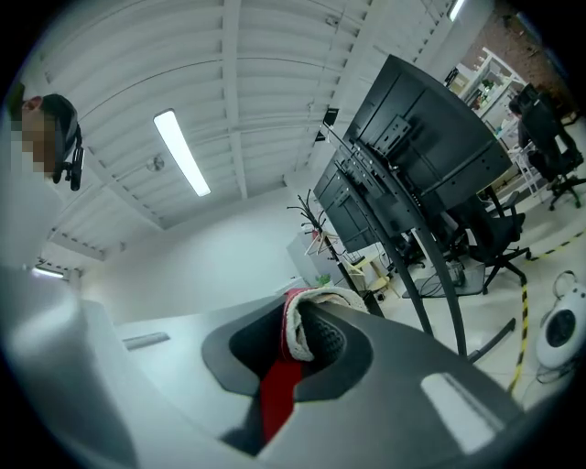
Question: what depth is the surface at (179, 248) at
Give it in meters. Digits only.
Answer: 1.89

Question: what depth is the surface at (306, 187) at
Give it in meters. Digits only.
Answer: 2.66

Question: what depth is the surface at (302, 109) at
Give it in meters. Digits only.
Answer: 1.57

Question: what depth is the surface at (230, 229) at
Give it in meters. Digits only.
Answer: 2.22

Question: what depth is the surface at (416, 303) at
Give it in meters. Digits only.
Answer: 0.52

